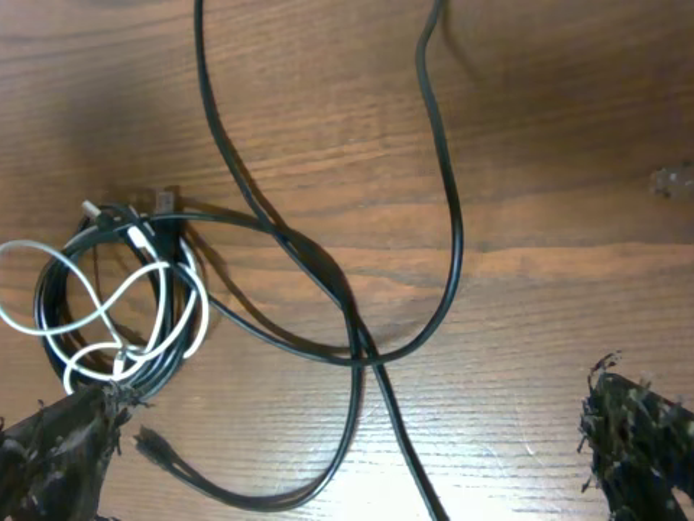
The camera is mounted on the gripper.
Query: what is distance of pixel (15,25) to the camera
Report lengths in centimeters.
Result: 36.0 cm.
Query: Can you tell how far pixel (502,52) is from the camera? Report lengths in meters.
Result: 0.248 m.
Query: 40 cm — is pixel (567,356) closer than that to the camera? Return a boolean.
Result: True
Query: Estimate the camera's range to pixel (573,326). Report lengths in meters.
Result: 0.228 m.
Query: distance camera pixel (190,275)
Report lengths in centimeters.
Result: 28.2 cm.
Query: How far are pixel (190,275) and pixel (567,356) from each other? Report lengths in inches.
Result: 8.3 in.
